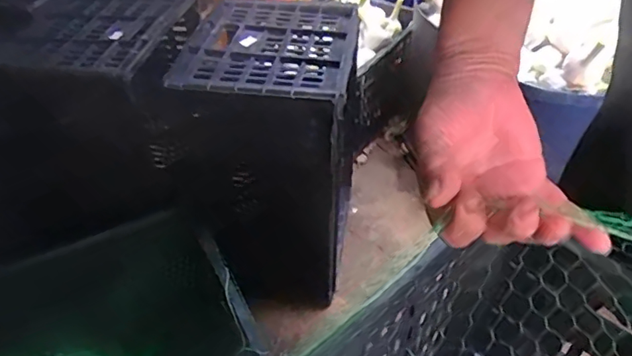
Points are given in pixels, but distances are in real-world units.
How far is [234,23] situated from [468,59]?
0.572 meters

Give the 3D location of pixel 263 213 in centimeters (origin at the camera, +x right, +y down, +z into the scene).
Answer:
(-8.8, 5.9, 86.1)

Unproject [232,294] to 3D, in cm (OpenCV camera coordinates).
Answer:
(-10.9, 15.1, 67.0)

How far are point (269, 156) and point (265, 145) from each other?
0.022m

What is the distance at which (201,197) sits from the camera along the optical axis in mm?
811

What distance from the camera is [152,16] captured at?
847mm

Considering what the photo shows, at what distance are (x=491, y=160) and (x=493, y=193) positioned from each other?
0.023 meters

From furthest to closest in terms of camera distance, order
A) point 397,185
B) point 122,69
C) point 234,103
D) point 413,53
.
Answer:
point 413,53
point 397,185
point 122,69
point 234,103

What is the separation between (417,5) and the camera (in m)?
1.240

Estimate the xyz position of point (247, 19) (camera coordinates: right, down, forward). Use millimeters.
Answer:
(-113, -260, 846)

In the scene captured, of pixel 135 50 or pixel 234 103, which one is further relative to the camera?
pixel 135 50

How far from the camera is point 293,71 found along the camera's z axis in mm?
705

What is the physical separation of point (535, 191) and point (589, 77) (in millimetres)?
680

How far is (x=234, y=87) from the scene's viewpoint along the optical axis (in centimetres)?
65.9

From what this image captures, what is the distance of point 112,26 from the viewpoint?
812 mm

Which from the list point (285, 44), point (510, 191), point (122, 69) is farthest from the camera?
point (285, 44)

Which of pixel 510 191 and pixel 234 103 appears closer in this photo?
pixel 510 191

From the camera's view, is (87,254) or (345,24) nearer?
(87,254)

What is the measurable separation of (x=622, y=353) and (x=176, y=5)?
0.826 metres

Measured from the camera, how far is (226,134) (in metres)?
0.646

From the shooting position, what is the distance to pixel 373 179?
124.1 centimetres

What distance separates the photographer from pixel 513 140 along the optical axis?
32.6cm

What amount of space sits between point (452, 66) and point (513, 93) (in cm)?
4.4
